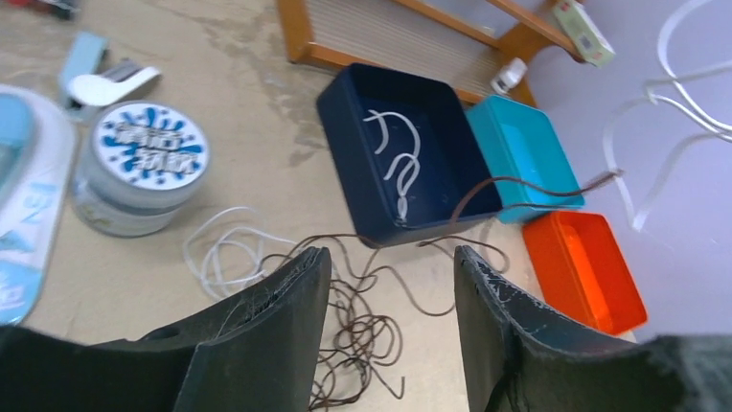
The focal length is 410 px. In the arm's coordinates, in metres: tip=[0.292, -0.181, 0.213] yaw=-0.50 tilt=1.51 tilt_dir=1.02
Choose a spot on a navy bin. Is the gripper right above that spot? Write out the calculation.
Navy bin: pixel (368, 88)
Going straight down, the gripper lands at: (207, 366)
Gap right in the picture ≈ 0.081 m
Gap up in the picture ≈ 0.313 m
Picture right, in the arm's axes = (cos(yaw), sin(yaw)) = (cos(-0.50), sin(-0.50)) = (0.878, -0.479)
Picture up, in the arm's axes = (-sin(yaw), cos(yaw)) = (0.479, 0.878)
Move = gap right × picture right + gap up × picture up = 0.081 × (0.878, -0.479) + 0.313 × (0.479, 0.878) = (0.221, 0.236) m
Goal = tip + move = (0.292, -0.181) + (0.221, 0.236) = (0.513, 0.055) m
Distance to move = √(0.221² + 0.236²) = 0.323 m
Lined up (within 0.02 m)? 0.323 ≥ 0.02, so no
